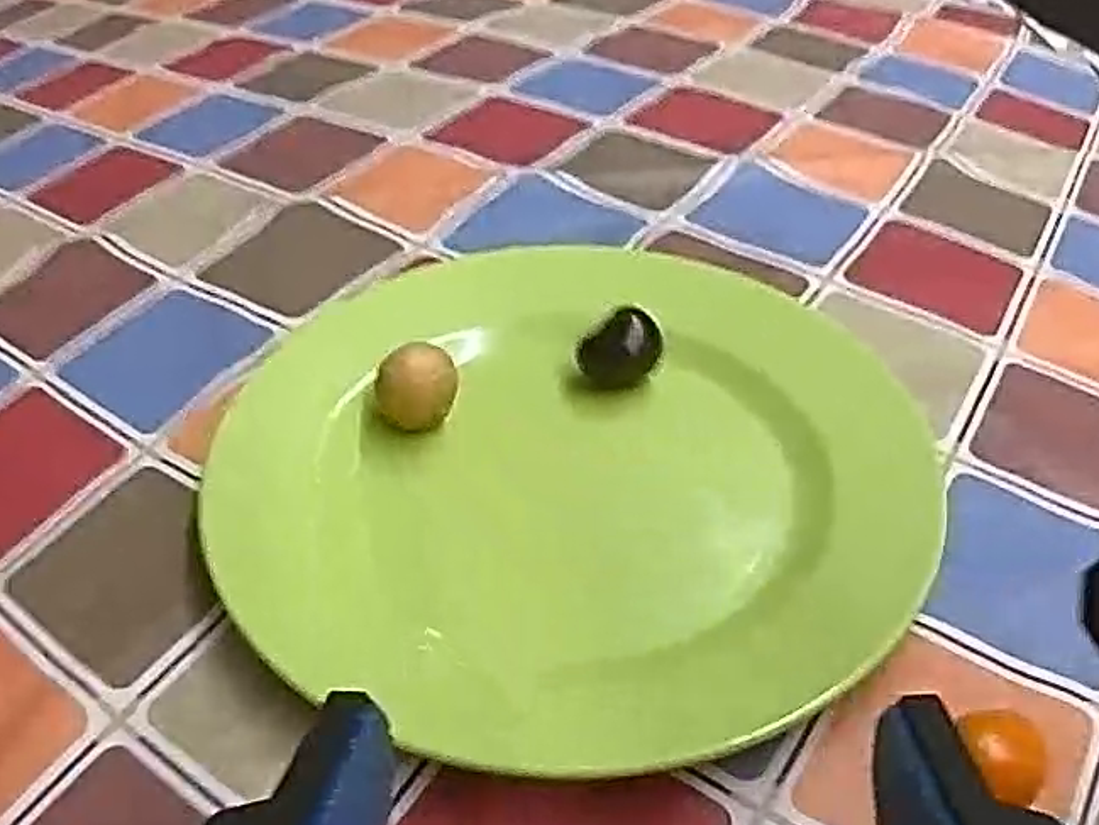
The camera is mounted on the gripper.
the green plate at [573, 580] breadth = 22 cm
